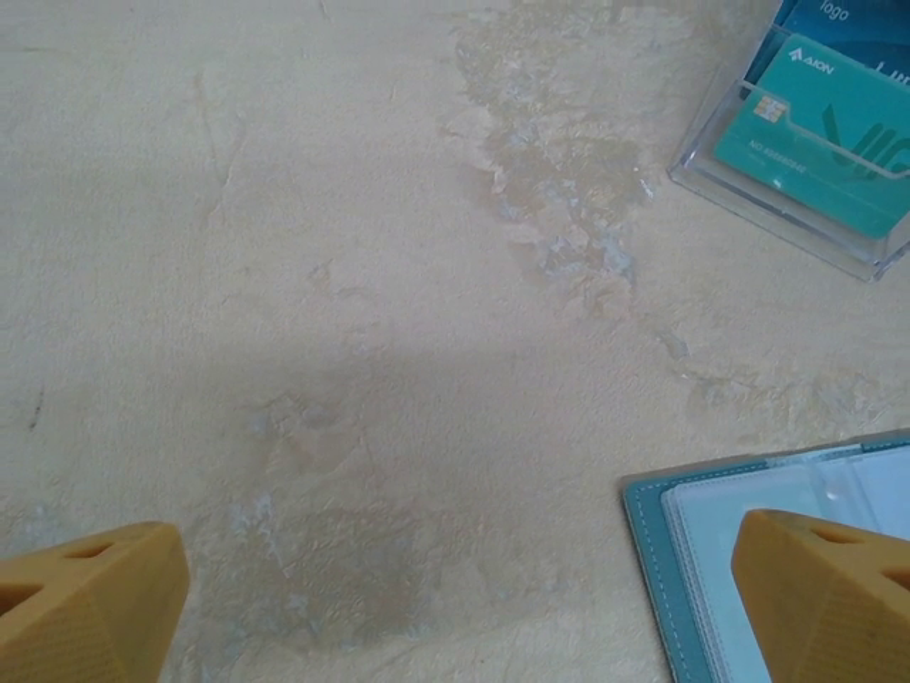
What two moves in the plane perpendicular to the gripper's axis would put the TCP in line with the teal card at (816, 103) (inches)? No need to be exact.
6 right; 2 up
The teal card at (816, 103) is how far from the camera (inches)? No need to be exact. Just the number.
9
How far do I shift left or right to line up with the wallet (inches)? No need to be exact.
3 right
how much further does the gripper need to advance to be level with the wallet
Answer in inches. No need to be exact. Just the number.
3
